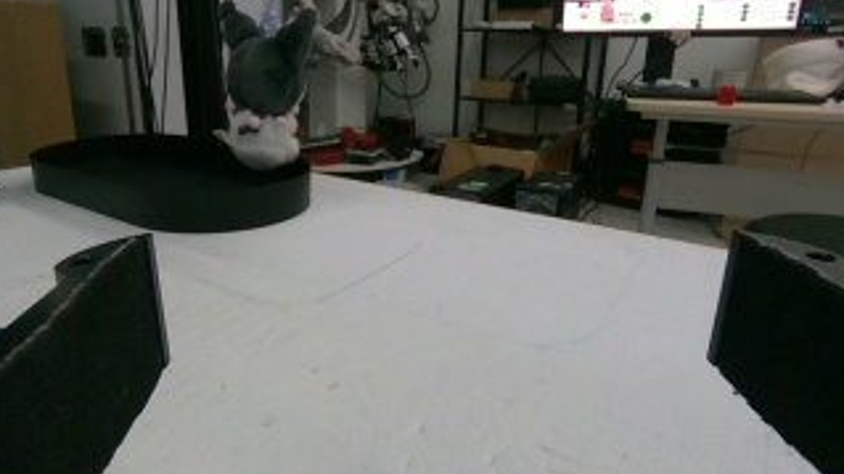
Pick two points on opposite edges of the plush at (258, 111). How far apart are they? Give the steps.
Actual span ≈ 11.0 cm
Edges: (253, 168), (266, 36)
Span in pixels = √((266 - 253)² + (168 - 36)²) = 133 px
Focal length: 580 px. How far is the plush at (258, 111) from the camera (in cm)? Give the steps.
Depth = focal length · actual span / span in pixels = 580 · 11.0 / 133 = 48.0 cm
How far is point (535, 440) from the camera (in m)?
0.20
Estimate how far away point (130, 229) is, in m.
0.42
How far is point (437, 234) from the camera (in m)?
0.41
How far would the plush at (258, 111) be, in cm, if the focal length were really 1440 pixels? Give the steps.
Depth = focal length · actual span / span in pixels = 1440 · 11.0 / 133 = 119.1 cm
